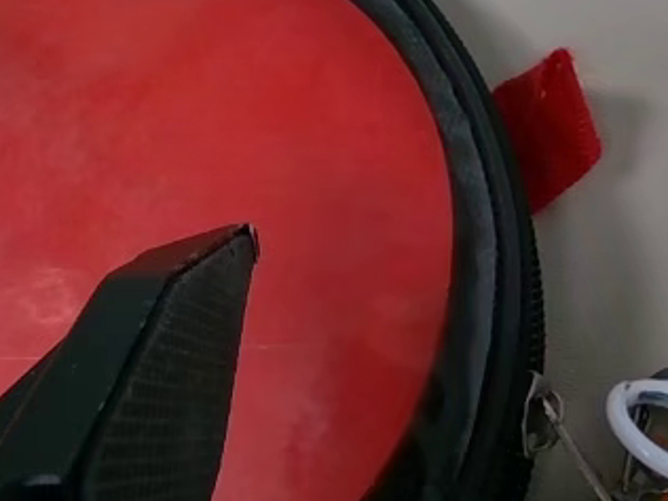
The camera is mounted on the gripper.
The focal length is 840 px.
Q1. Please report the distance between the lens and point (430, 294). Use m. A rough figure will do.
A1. 0.12 m.

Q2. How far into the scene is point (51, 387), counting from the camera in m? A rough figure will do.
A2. 0.07 m.

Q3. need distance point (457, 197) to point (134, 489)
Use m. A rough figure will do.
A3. 0.07 m.

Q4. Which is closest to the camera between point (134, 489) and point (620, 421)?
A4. Point (134, 489).

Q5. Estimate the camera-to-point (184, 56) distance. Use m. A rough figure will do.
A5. 0.16 m.

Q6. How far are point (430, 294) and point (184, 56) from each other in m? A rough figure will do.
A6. 0.07 m.

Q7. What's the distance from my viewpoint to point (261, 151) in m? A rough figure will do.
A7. 0.15 m.

